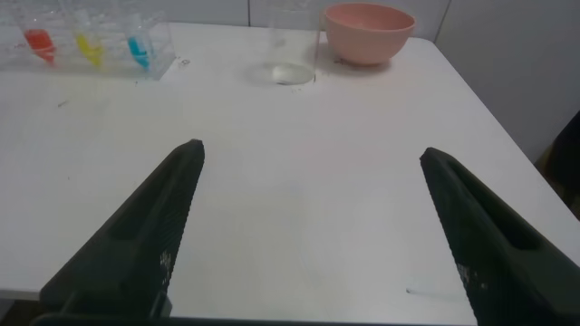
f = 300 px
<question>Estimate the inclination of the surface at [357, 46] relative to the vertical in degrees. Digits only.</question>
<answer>22</answer>
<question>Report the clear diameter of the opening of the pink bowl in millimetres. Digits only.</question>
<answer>136</answer>
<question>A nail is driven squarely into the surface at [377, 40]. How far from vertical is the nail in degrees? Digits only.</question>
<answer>70</answer>
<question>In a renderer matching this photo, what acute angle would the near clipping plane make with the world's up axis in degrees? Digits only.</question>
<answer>43</answer>
